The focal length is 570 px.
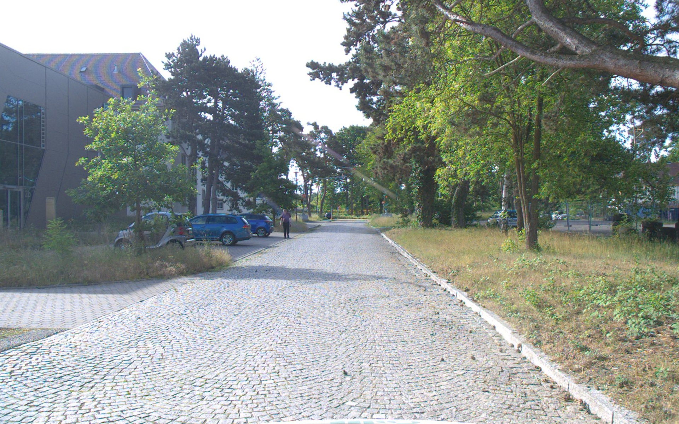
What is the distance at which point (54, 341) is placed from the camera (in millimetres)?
6772

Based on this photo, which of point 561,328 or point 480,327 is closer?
point 561,328

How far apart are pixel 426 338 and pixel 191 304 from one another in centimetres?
450

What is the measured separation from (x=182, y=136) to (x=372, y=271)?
41.0 metres

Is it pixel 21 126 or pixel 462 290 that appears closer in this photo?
pixel 462 290

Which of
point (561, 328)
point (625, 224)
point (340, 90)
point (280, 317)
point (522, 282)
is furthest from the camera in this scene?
point (340, 90)

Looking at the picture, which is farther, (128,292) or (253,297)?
(128,292)

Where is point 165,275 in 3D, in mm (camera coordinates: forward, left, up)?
(14243, 4475, -1581)

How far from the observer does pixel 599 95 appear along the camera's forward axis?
47.3 ft

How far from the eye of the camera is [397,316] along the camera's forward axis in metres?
8.38

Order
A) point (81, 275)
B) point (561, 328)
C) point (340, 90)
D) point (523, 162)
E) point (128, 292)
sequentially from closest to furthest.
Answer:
point (561, 328) → point (128, 292) → point (81, 275) → point (523, 162) → point (340, 90)

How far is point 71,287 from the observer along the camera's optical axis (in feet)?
40.1

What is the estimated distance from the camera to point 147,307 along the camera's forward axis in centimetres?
950

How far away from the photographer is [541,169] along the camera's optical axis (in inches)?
652

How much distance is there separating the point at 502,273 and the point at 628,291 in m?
2.98

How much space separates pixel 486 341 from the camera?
7.03 metres

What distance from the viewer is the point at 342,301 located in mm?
9921

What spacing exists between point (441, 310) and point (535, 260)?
4.77m

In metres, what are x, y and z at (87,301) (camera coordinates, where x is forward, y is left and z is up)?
(10.14, 4.57, -1.57)

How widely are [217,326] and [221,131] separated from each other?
171 feet

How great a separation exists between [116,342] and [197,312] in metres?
2.09

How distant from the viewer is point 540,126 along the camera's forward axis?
656 inches

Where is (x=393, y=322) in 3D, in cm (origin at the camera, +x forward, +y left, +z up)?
(797, -68, -152)
